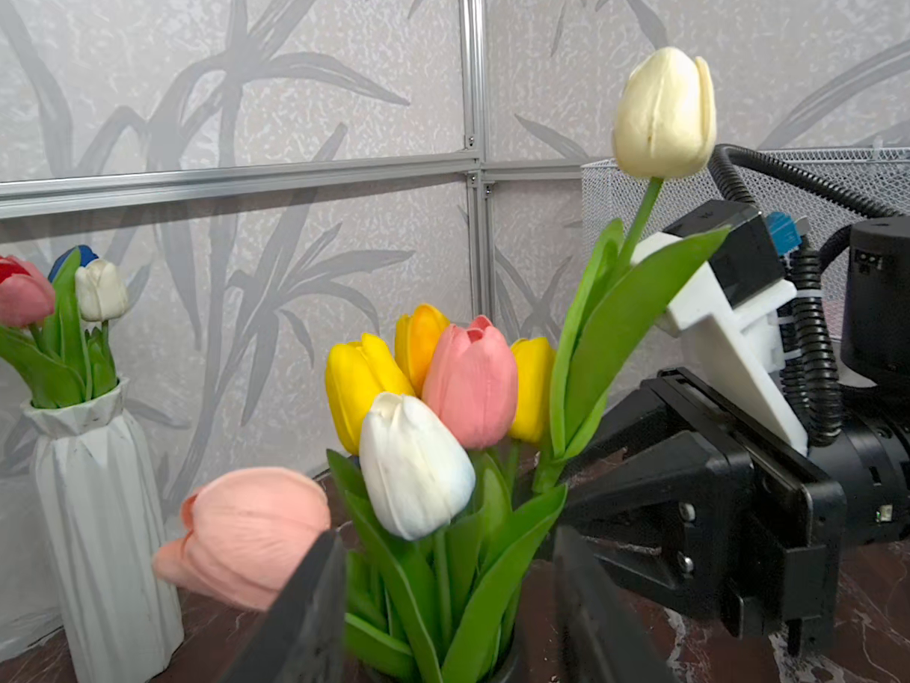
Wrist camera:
Would a person facing the camera need to reach to their right to get the white ribbed vase?
Answer: yes
Which half of the photo, left or right, would you crop off to get rid of the white ribbed vase?
Answer: left
